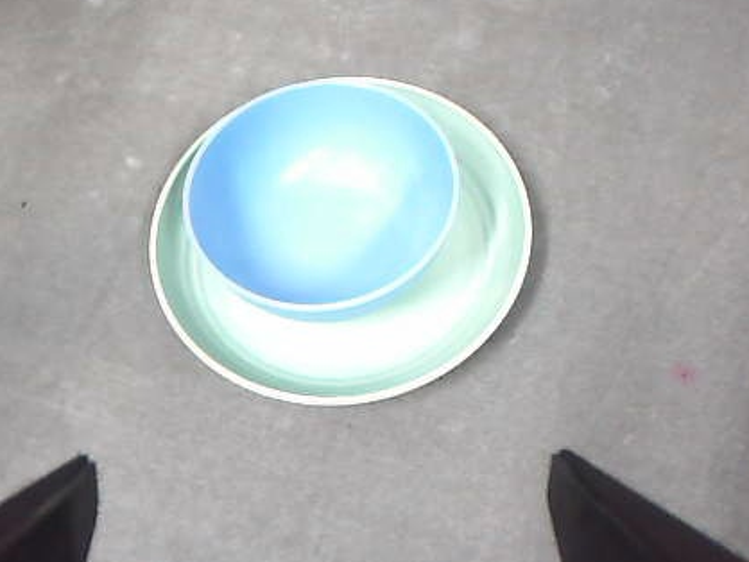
Prompt: Judging from the image, how far is the blue bowl at (321, 188) from the green plate at (373, 355)? Use millimeters. Use a full sentence.
Response: The real-world distance between the blue bowl at (321, 188) and the green plate at (373, 355) is approximately 111mm.

Prompt: Tell me how far into the scene the blue bowl at (321, 188) sits, measured from the camera. Use millimeters. Use a full sentence.
Response: The range from the camera to the blue bowl at (321, 188) is 466mm.

Prompt: the blue bowl at (321, 188), width
Use millimeters. Tell me briefly.
Response: For the blue bowl at (321, 188), the width is 135mm.

